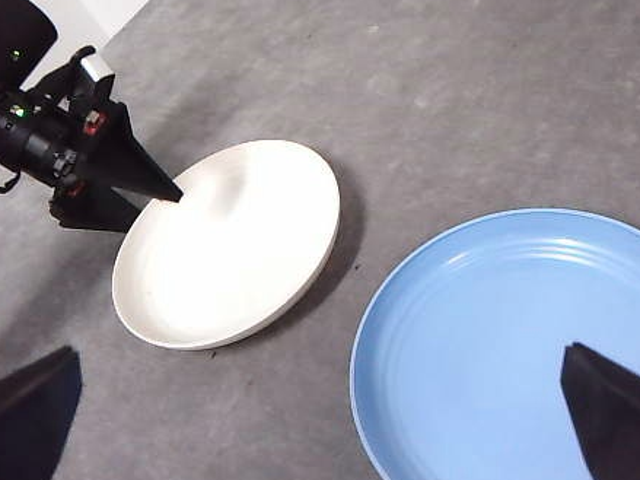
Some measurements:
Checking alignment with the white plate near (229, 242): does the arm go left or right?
For the white plate near (229, 242), it's left.
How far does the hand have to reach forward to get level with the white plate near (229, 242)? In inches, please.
The white plate near (229, 242) is 15.3in ahead.
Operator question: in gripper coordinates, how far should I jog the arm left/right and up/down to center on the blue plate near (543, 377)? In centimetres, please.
You'd move 12.3cm to the right and 14.9cm down.
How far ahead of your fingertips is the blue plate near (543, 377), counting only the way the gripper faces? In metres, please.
0.204m from the fingertips.
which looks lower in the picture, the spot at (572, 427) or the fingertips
The spot at (572, 427) is lower in the picture.
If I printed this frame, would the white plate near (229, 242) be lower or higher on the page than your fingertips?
The white plate near (229, 242) is higher in the frame.
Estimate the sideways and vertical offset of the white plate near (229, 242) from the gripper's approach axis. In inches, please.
It's 3.0in to the left and 5.9in down.
